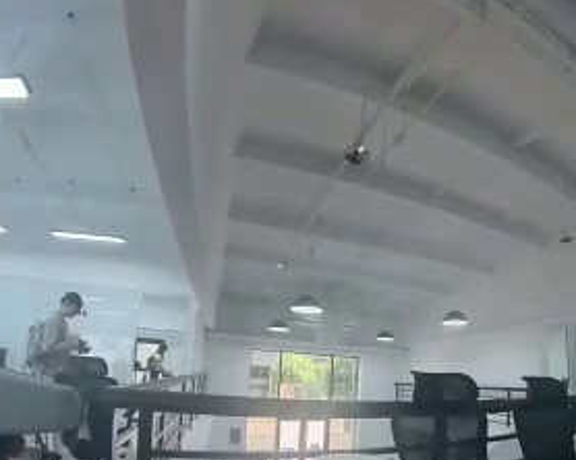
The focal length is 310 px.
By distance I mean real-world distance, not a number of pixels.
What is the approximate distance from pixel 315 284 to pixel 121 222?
13.120 feet

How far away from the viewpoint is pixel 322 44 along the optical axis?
260.4 cm

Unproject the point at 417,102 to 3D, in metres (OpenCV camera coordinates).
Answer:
(1.182, -1.273, 2.867)

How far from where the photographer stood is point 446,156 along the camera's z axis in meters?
3.555

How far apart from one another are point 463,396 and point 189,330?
516.8cm

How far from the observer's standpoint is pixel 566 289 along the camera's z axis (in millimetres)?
4022

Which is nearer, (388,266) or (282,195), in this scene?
(282,195)

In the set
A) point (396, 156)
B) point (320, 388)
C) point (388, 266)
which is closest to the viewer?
point (396, 156)

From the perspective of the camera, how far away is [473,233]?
16.033ft

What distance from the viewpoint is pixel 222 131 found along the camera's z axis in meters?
3.609

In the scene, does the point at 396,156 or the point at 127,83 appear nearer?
the point at 127,83

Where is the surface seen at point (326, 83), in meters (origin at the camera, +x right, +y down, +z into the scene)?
(0.302, -1.294, 2.758)

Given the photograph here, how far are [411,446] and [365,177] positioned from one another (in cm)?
356.8

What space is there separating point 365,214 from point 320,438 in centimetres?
572.0

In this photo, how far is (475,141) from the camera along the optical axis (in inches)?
116.58

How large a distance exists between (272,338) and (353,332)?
67.28 inches

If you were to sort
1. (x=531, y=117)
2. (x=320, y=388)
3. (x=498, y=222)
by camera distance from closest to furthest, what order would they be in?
(x=531, y=117), (x=498, y=222), (x=320, y=388)

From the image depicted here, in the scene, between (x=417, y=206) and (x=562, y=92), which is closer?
(x=562, y=92)

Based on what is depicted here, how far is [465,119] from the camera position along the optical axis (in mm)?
2959

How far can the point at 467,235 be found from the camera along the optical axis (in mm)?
4995

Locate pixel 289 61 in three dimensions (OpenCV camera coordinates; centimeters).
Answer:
(-2.4, -146.6, 271.3)

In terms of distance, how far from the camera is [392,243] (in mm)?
5432

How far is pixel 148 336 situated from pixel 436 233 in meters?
5.599
